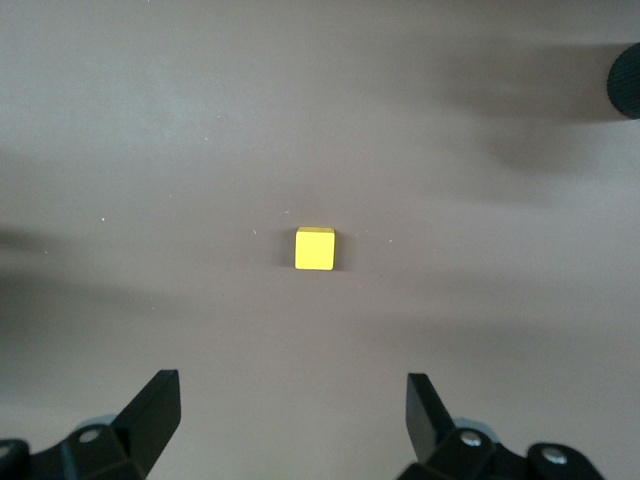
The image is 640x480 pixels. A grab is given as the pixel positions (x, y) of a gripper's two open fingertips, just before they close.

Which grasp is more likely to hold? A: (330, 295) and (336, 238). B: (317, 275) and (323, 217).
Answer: B

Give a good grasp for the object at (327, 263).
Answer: [[290, 246], [341, 247]]

